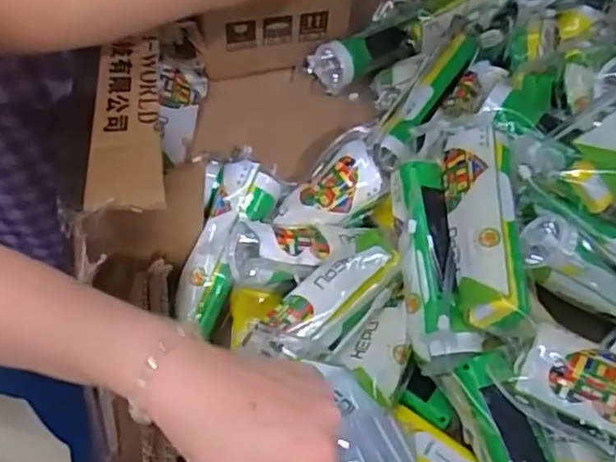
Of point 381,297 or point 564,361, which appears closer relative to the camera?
point 564,361

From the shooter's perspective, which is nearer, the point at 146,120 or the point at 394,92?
the point at 146,120

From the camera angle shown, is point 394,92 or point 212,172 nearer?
point 212,172

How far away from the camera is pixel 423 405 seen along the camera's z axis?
1.716 ft

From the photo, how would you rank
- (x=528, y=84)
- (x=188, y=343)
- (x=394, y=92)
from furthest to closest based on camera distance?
(x=394, y=92) > (x=528, y=84) > (x=188, y=343)

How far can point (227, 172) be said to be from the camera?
57.5cm

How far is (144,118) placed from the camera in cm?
48.9

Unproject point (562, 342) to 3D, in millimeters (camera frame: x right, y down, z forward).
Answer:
(188, 82, 472)

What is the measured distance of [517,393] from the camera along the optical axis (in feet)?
1.54

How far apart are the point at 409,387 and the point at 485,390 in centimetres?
6.7

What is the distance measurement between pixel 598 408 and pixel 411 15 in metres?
0.47

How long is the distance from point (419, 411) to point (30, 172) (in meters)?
0.45

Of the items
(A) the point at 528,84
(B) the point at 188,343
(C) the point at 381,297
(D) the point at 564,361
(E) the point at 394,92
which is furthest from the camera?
(E) the point at 394,92

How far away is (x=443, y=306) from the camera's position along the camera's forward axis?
494mm

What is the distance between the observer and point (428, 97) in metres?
0.67

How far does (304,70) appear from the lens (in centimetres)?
76.5

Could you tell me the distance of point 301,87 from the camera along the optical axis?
76.1cm

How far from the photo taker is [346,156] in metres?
0.59

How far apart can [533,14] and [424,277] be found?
13.75 inches

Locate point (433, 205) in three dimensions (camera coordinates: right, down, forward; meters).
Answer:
(0.105, -0.021, 0.536)

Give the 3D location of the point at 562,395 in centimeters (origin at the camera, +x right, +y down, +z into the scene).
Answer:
(18.5, 12.0, 46.3)

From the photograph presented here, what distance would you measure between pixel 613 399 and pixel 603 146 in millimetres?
194

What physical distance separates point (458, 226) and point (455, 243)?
0.01m
